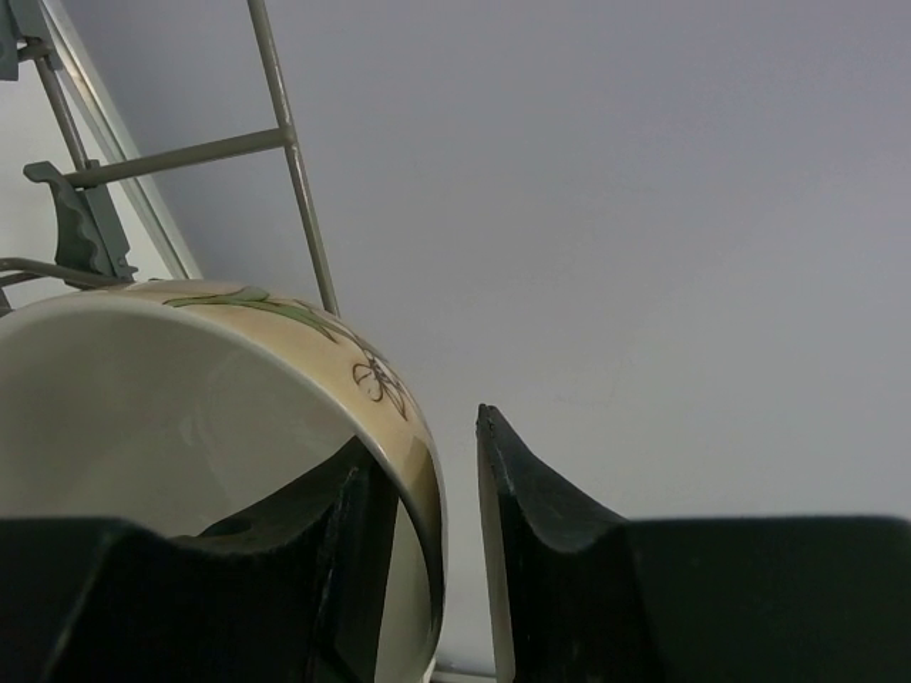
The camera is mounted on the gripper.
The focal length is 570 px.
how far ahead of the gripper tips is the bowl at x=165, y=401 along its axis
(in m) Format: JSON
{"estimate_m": 0.006}
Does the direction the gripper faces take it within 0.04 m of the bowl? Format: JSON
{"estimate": false}
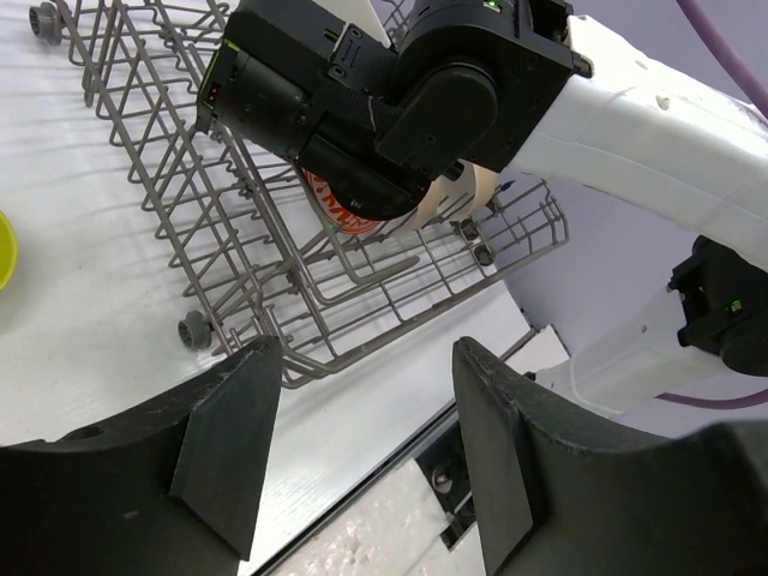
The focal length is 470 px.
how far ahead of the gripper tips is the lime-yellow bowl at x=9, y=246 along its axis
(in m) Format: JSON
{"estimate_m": 0.159}
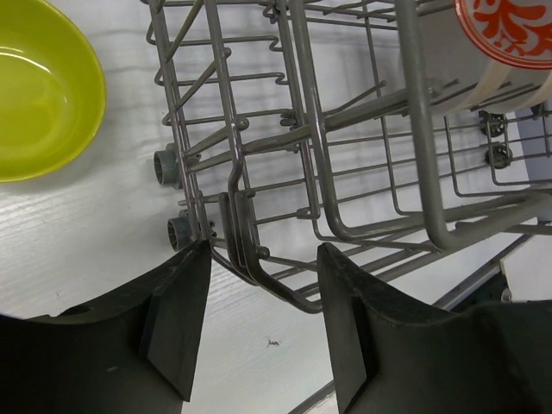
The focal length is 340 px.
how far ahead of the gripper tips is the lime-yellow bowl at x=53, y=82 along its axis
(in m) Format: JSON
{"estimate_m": 0.132}
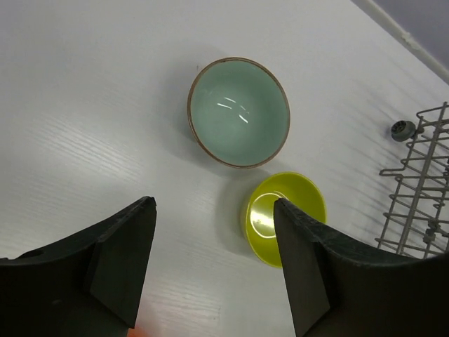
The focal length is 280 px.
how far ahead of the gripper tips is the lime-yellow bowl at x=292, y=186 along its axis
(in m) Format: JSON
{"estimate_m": 0.126}
